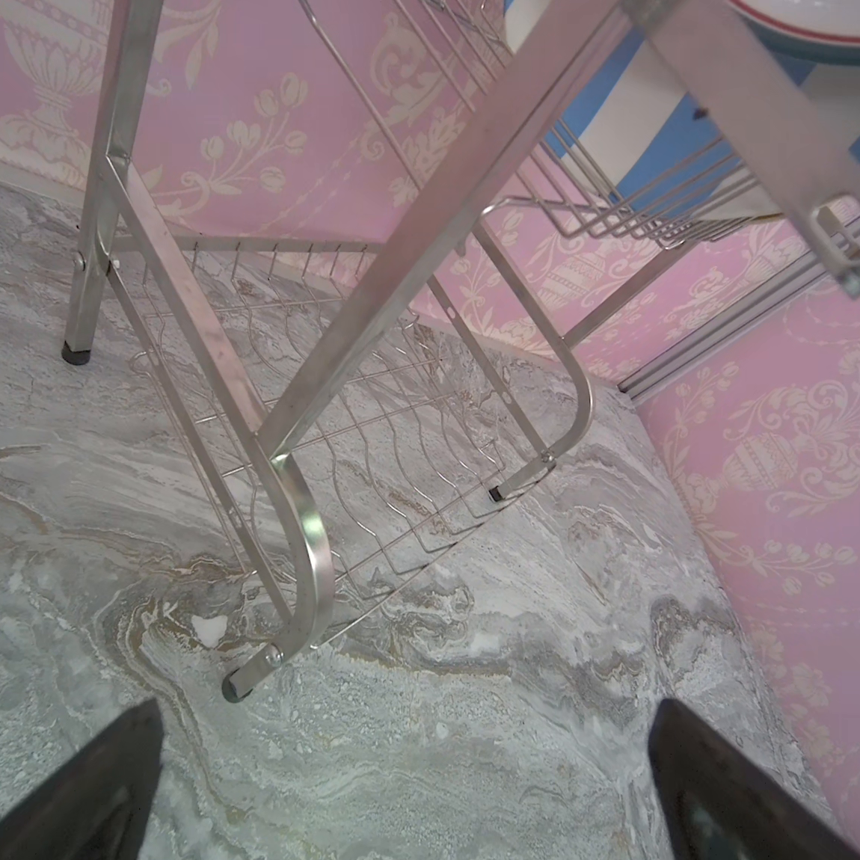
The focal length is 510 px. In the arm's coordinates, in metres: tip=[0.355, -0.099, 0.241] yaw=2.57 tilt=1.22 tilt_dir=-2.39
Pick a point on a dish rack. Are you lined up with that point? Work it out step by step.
Dish rack: at (333, 387)
Going straight down, the gripper lands at: (126, 821)
Gap right in the picture ~ -0.005 m (as if seen from straight overhead; perspective puts the point's pixel right of the landing spot)
Gap up in the picture ~ 0.108 m
Picture right, in the arm's axes = (cos(yaw), sin(yaw)) = (cos(2.57), sin(2.57)) = (-0.841, 0.541)
Picture up, in the arm's axes = (-sin(yaw), cos(yaw)) = (-0.541, -0.841)
Move = gap right * picture right + gap up * picture up = -0.005 * (-0.841, 0.541) + 0.108 * (-0.541, -0.841) = (-0.054, -0.094) m
Goal = tip + move = (0.355, -0.099) + (-0.054, -0.094) = (0.301, -0.193) m
Length of the move = sqrt((-0.054)**2 + (-0.094)**2) = 0.108 m
Lined up (within 0.02 m)? 0.108 >= 0.02, so no
